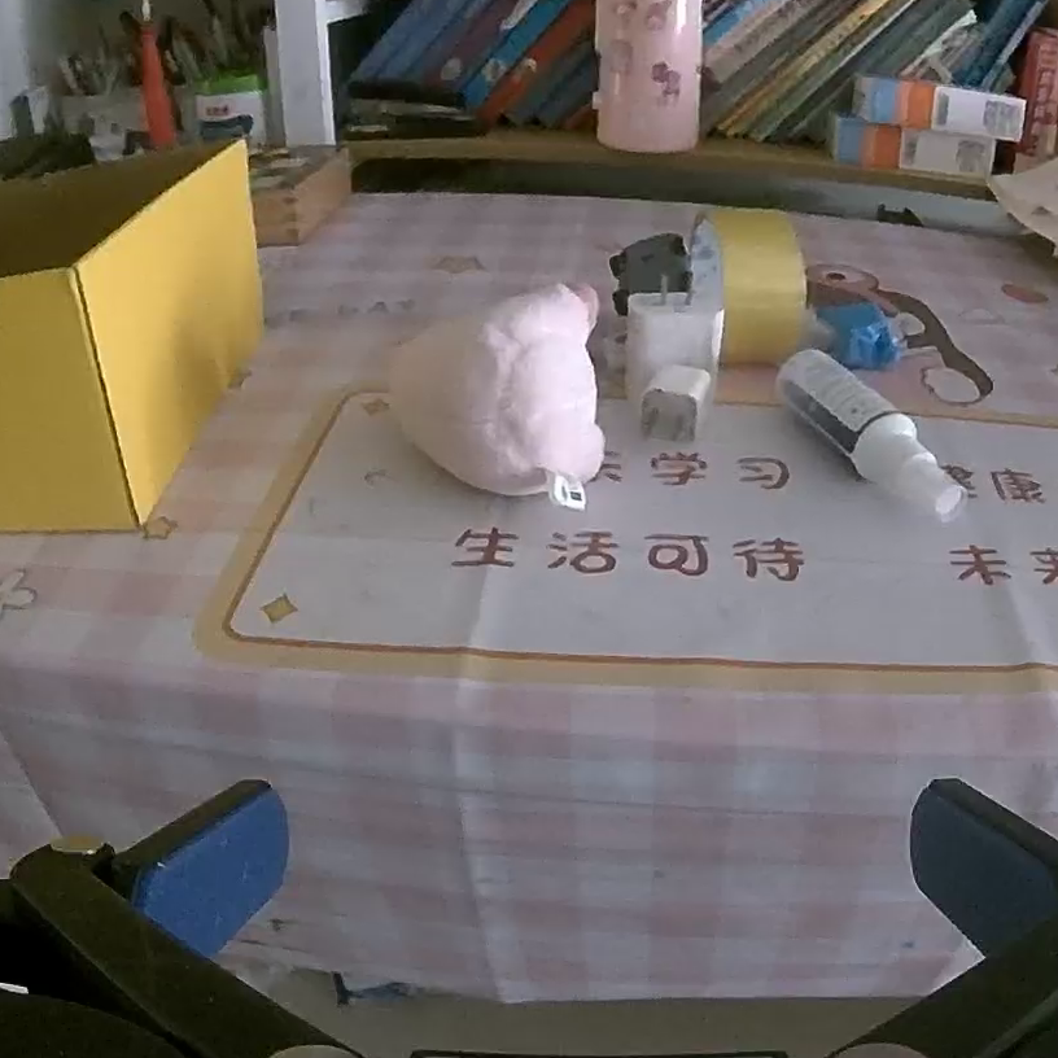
The small spray bottle @ (864, 427) would fall on which page of a book spread, left or right, if the image is printed as-is?
1) left 2) right
2
In the camera's view, should the gripper head left or right to get from the pink plush toy to the small spray bottle @ (864, 427)?
1) right 2) left
1
